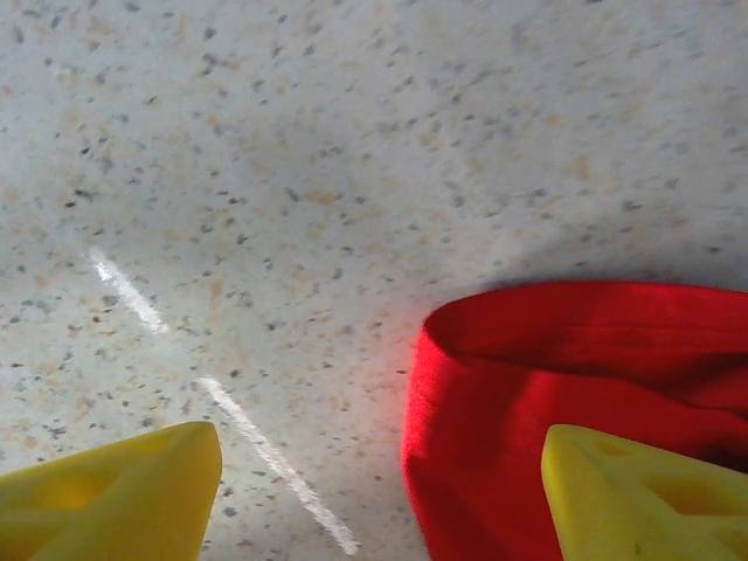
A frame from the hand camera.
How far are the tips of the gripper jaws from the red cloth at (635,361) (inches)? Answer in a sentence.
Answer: The gap from the gripper tips to the red cloth at (635,361) is around 3.9 inches.
